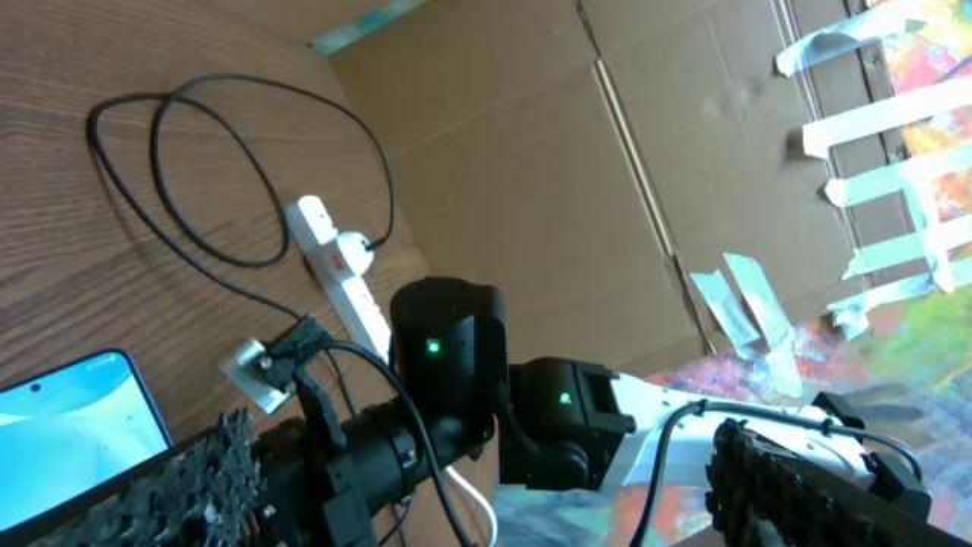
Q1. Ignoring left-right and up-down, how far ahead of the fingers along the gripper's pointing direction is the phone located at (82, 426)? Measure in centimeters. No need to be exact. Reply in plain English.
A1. The along-axis distance from the fingertips to the phone located at (82, 426) works out to 13cm.

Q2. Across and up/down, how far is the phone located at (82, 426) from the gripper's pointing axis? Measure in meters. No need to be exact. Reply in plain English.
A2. The sideways and vertical offset from the gripper's axis to the phone located at (82, 426) is 0.22m to the left and 0.12m down.

